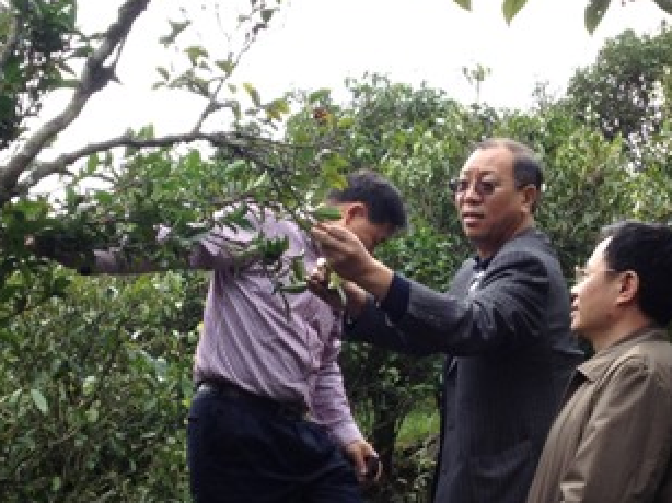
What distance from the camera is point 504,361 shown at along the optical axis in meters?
4.48

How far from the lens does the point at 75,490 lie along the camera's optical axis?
284 inches

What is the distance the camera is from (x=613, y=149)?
12.7 meters

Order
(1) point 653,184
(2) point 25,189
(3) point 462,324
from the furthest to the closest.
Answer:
(1) point 653,184
(3) point 462,324
(2) point 25,189

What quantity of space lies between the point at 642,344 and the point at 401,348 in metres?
1.00

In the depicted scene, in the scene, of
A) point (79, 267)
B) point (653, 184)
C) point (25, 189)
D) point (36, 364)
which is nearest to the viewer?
point (25, 189)

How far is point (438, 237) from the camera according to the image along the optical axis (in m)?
11.4

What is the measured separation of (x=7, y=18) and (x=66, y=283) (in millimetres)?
601

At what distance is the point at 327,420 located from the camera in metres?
5.08

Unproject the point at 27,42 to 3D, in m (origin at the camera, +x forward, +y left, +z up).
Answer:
(2.88, 0.63, 0.42)

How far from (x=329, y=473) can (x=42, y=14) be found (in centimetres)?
241

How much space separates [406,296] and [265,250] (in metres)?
1.18

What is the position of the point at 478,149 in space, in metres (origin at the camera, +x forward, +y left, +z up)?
(4.78, -0.49, 0.35)

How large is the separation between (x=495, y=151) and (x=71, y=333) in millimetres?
3632

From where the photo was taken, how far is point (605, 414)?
138 inches

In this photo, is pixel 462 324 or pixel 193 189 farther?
pixel 462 324

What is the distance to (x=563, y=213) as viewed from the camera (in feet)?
40.5

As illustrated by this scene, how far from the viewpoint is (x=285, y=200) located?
9.36ft

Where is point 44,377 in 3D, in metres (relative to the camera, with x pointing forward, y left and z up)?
(7.37, 1.53, -0.66)

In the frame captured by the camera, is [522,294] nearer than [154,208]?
No

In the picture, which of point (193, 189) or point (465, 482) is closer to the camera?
point (193, 189)

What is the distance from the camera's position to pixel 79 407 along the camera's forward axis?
299 inches

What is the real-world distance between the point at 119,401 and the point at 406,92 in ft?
45.9
